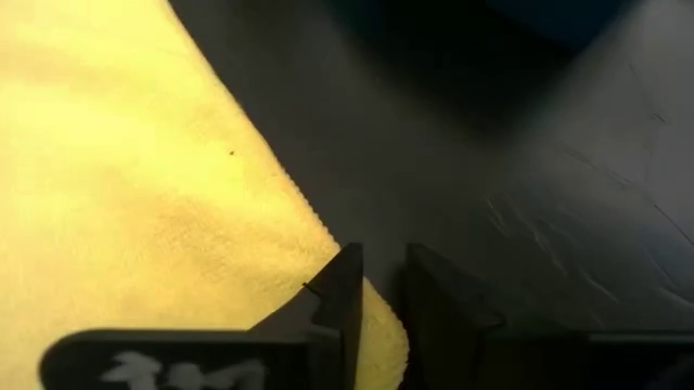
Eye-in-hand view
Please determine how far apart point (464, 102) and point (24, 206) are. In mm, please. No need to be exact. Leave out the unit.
160

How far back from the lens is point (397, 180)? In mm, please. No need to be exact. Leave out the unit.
128

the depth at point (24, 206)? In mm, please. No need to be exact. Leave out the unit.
104

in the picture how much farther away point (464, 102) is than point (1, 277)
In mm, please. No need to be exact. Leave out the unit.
58

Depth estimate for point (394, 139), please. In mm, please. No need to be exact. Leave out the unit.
137

